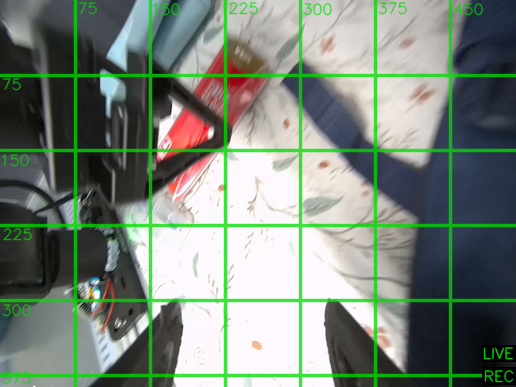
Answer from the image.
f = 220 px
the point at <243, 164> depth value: 21.0 cm
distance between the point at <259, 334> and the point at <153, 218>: 17.3 cm
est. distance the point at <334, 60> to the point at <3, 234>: 32.1 cm
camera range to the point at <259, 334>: 18.2 cm
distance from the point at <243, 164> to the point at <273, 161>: 3.1 cm
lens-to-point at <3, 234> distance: 19.1 cm
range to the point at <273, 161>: 19.5 cm
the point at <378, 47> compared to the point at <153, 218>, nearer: the point at <378, 47>
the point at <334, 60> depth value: 17.8 cm
